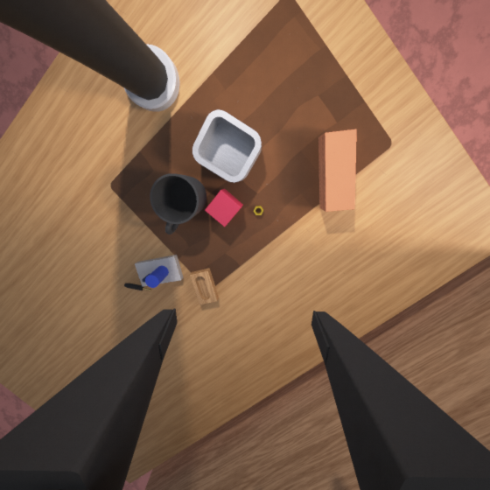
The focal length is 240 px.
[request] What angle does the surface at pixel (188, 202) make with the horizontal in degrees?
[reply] 0
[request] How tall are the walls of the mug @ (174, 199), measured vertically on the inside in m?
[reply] 0.069
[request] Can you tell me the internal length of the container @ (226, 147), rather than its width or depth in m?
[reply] 0.075
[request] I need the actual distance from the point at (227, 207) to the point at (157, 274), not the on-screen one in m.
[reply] 0.179
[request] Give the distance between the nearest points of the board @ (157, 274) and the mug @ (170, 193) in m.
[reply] 0.057
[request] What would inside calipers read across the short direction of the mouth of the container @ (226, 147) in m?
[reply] 0.067
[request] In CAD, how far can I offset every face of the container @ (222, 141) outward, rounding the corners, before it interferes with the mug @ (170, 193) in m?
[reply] 0.028
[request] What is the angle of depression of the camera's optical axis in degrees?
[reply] 74
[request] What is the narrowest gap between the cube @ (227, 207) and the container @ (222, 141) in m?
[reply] 0.019
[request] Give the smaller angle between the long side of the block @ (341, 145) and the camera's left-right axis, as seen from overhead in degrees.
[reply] 84
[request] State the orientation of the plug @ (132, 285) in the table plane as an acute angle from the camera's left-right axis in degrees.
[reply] 10
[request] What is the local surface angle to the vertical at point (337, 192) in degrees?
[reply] 90
